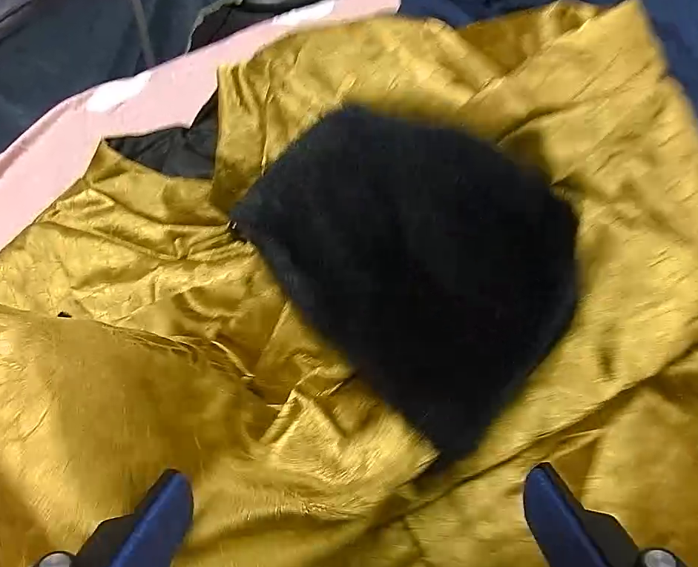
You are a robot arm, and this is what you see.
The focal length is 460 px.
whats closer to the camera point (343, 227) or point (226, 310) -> Point (343, 227).
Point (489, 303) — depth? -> 0.185m.
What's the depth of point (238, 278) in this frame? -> 0.255m.
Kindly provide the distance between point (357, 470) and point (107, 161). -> 0.277m.
